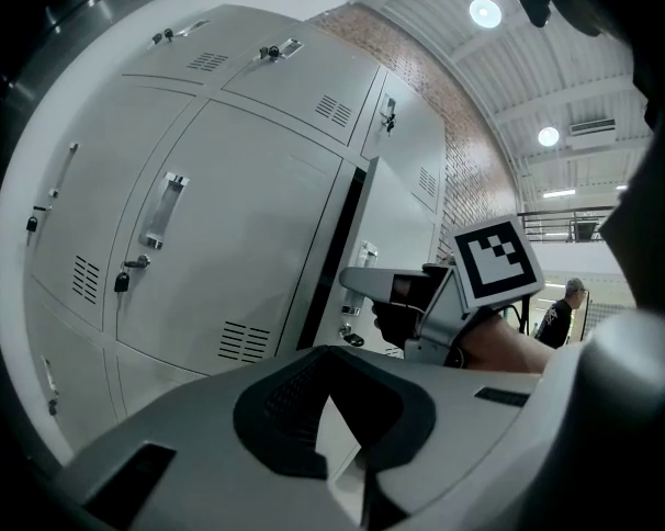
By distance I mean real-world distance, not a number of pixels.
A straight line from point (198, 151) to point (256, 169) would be 9.5 centimeters long.
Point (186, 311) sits 18.0 centimeters from the camera.
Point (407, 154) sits 34.0 centimeters from the camera.
